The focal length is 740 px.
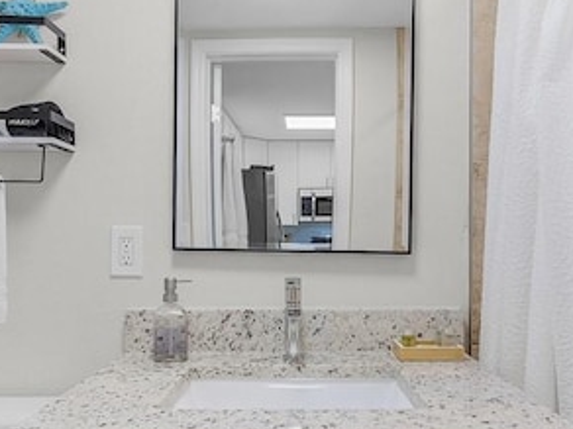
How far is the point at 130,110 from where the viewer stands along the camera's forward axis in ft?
6.01

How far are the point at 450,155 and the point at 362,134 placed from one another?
23 centimetres

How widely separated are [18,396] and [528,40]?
1.42 meters

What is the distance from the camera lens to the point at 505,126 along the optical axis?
1614mm

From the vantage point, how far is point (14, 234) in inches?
71.6

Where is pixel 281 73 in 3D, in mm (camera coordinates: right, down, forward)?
(-12, -340, 1814)

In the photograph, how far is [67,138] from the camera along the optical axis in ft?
5.79

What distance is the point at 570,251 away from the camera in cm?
134

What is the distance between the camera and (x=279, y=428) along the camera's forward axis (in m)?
1.09

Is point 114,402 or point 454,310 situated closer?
point 114,402

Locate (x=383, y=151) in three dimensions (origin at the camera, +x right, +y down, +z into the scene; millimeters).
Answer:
(236, -151, 1814)

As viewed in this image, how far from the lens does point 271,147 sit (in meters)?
1.81

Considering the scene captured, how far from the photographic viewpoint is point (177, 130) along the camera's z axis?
182cm

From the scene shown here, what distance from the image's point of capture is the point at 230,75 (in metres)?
1.82

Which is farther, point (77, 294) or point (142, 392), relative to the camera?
point (77, 294)

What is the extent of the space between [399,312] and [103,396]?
78 centimetres

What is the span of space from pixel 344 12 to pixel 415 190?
1.53ft

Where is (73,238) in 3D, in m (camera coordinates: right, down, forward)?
(-0.52, 0.06, 1.82)

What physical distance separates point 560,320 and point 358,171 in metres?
0.64

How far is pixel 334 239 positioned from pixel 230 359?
1.27 feet

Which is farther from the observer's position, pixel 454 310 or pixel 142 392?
pixel 454 310
